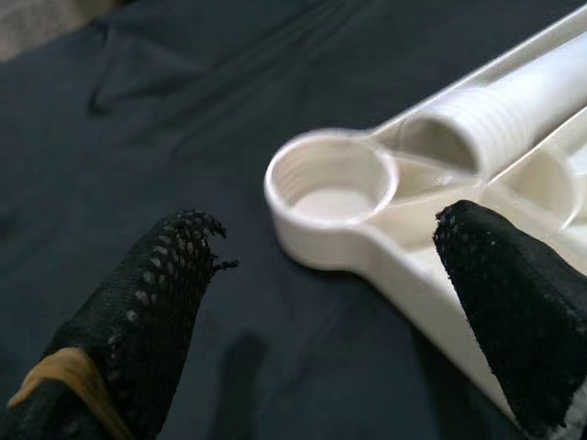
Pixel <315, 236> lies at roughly 0.148 m from the camera.
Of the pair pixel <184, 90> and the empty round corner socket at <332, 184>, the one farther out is pixel <184, 90>.
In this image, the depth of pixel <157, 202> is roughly 0.195 m.
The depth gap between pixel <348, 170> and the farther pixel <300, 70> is 0.079 m.
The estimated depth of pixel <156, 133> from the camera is 0.230 m.
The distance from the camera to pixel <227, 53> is 0.283 m.
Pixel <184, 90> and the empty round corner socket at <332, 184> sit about 0.138 m from each other.
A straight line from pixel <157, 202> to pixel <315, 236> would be 0.094 m long.
